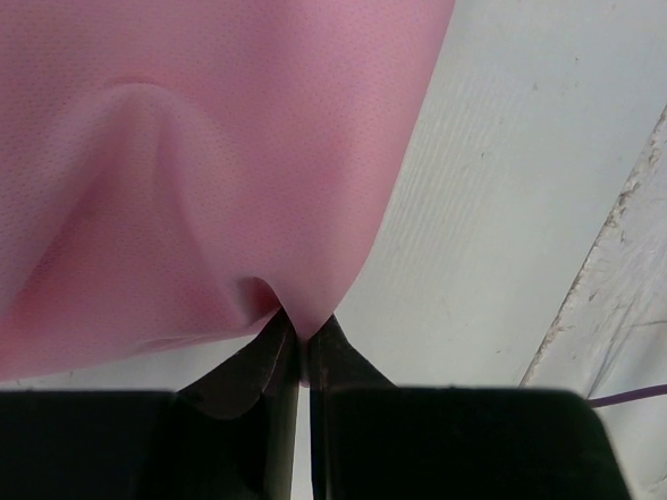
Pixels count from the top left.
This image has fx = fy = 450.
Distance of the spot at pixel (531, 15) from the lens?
6.8 in
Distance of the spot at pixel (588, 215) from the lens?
9.9 in
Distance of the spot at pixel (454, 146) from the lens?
7.2 in
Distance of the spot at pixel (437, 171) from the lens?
7.2 in
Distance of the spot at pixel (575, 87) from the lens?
8.0 in
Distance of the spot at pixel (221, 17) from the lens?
4.6 in
